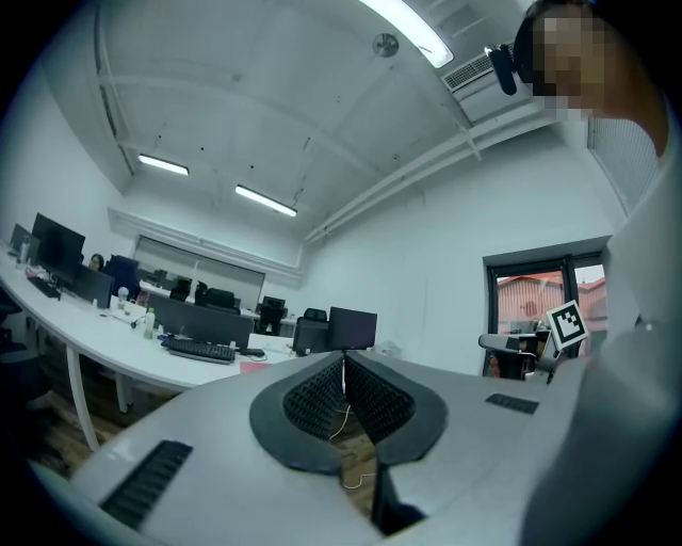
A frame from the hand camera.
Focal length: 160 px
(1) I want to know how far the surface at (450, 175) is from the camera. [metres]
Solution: 1.595 metres.
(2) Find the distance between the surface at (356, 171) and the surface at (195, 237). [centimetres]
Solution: 346.6 centimetres.
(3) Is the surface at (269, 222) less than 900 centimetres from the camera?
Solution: Yes.
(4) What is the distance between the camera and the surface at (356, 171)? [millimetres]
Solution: 2444 millimetres.
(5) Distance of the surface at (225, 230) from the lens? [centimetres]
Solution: 336.1 centimetres.
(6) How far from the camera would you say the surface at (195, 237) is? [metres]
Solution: 2.627 metres.
